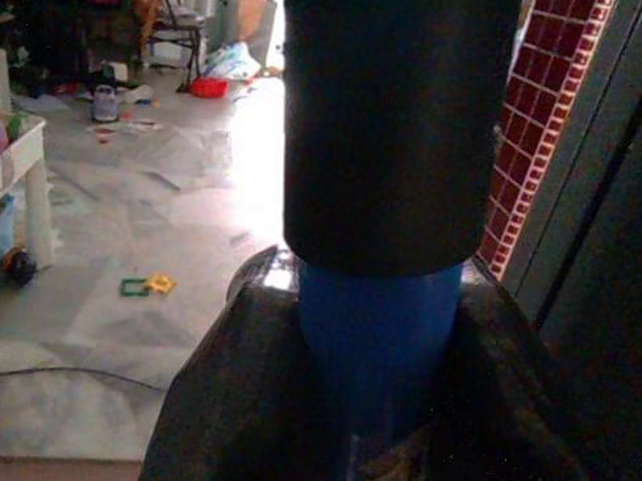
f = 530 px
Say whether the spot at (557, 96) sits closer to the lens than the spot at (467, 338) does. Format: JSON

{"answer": false}

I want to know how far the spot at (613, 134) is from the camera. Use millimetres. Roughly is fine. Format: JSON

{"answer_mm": 710}

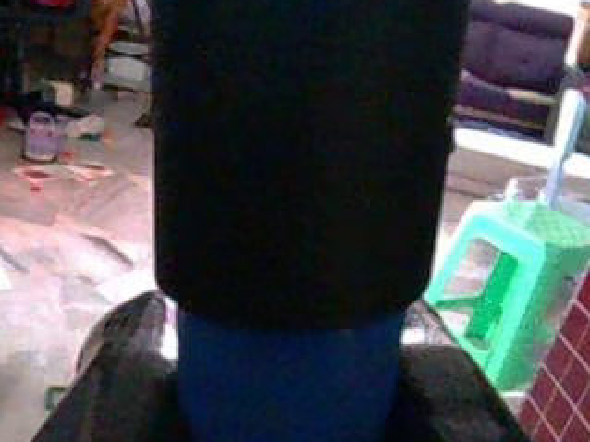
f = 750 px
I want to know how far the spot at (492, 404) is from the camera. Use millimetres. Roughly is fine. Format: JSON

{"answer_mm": 71}

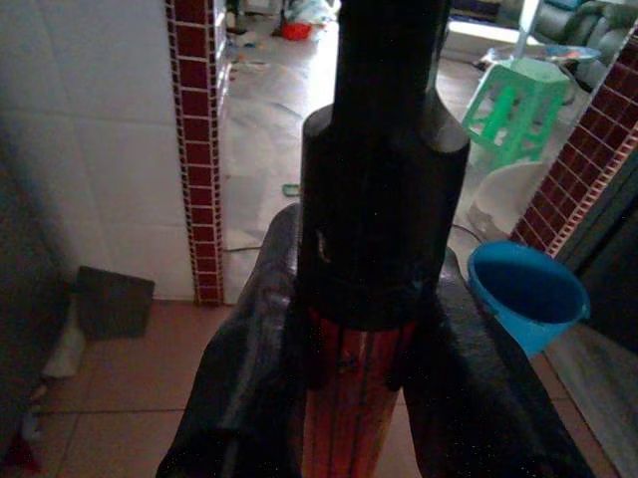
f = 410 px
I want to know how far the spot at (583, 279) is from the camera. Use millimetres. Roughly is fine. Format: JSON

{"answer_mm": 1066}

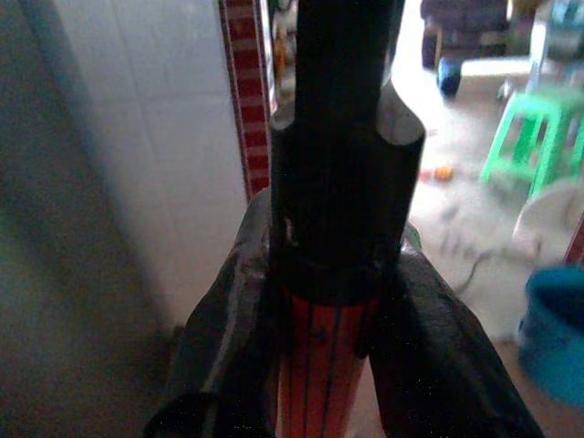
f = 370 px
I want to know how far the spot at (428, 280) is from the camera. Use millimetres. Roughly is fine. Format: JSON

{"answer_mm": 76}

